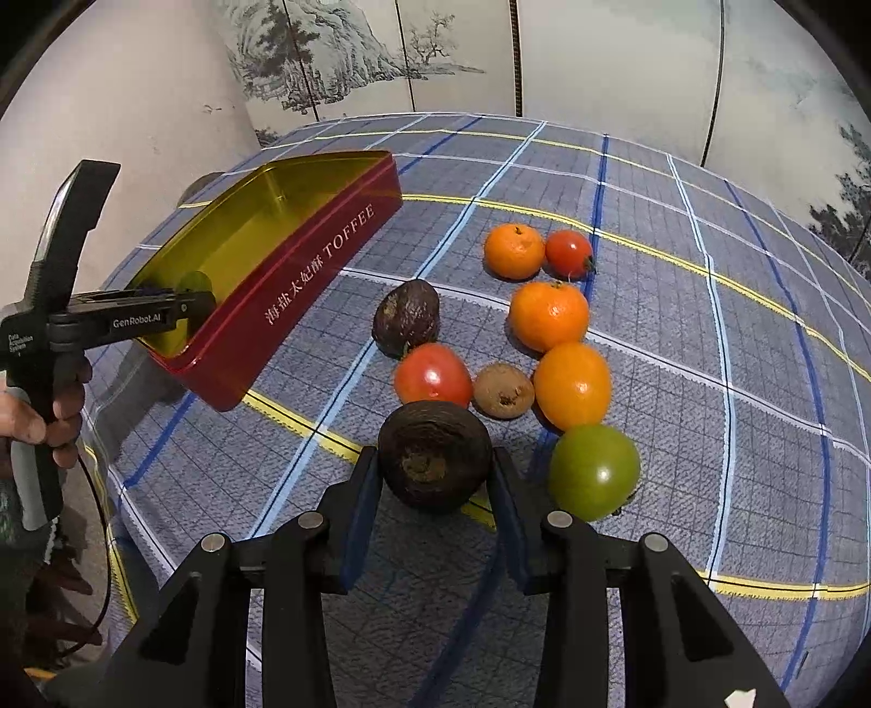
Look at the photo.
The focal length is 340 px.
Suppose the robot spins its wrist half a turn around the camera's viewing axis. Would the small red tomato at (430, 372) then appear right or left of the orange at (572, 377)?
right
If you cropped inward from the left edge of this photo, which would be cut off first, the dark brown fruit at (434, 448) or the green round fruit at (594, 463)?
the dark brown fruit
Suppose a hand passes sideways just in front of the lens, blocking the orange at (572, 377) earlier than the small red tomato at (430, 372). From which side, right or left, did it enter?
right
